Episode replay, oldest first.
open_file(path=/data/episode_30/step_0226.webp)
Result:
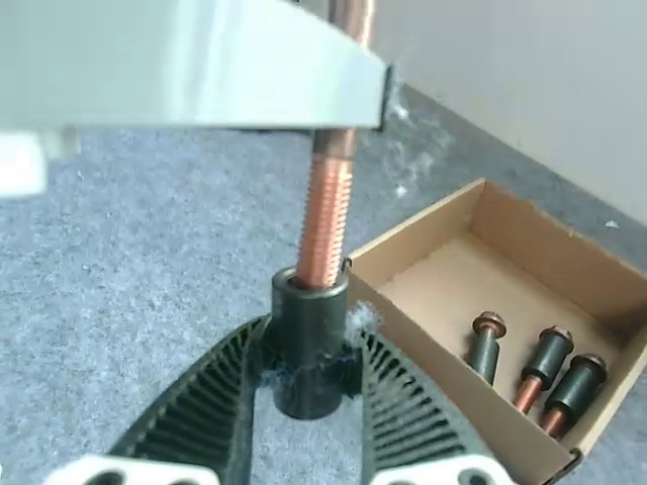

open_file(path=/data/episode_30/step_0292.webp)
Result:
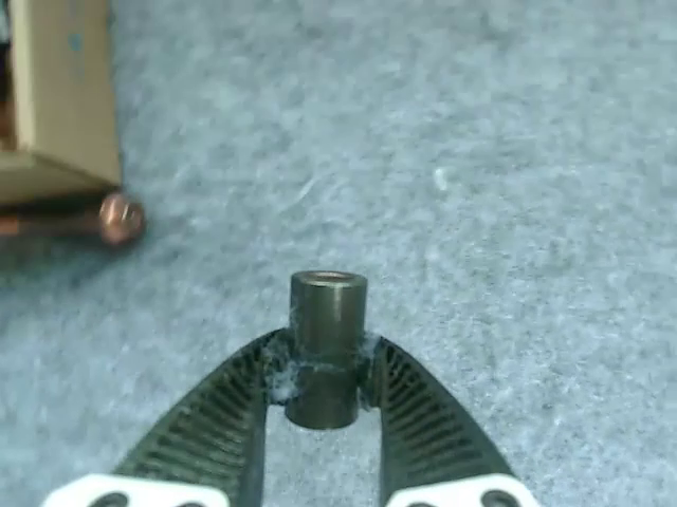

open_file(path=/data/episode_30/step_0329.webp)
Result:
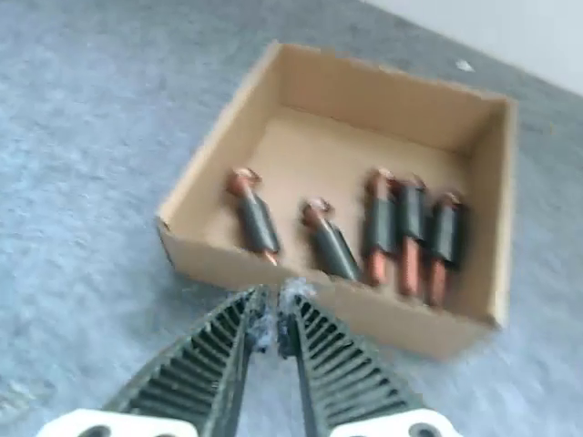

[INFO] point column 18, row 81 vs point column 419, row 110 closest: point column 419, row 110
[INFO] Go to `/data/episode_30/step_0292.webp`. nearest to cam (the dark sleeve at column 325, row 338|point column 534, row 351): dark sleeve at column 325, row 338
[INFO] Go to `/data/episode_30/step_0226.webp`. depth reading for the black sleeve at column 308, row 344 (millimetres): 104
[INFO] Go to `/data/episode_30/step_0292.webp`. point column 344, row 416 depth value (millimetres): 109
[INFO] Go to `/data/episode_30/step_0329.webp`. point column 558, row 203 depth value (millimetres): 266
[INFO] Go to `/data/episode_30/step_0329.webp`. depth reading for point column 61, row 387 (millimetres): 183
